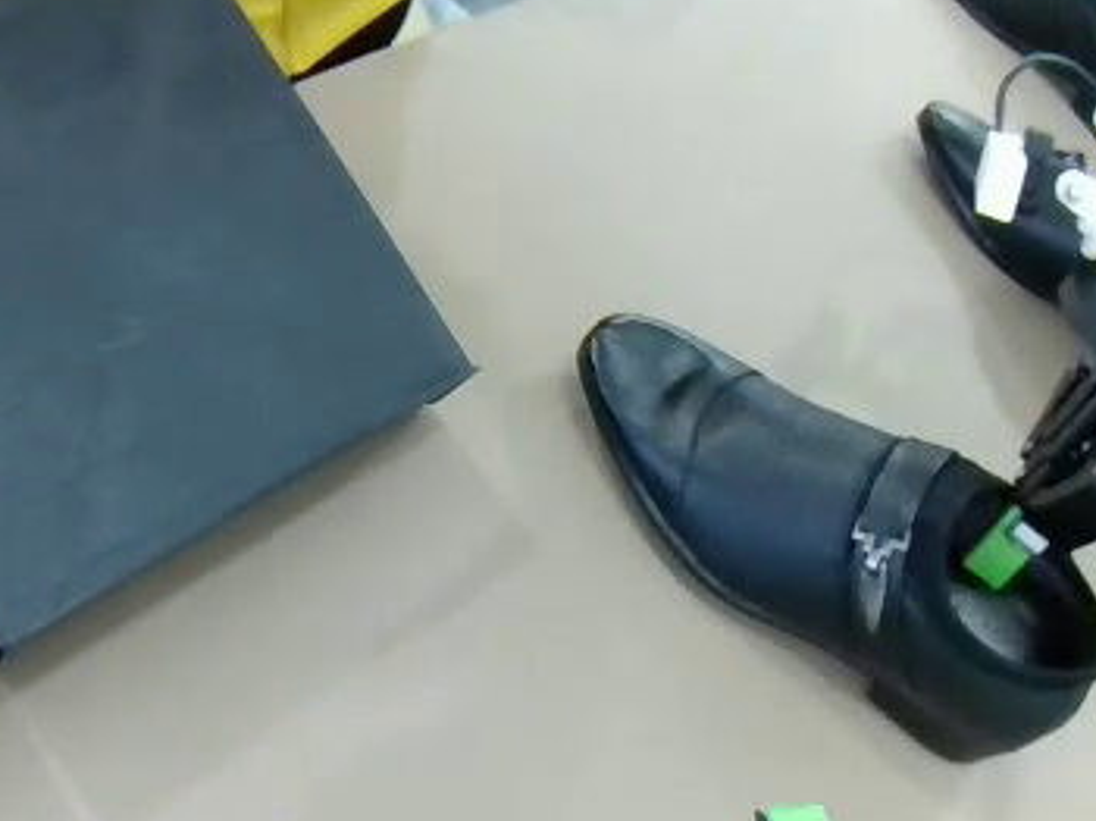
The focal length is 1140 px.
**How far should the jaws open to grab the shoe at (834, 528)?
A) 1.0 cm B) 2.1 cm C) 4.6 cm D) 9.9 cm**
D)

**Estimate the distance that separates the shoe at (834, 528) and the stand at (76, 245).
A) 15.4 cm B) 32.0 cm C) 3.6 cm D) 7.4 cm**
B)

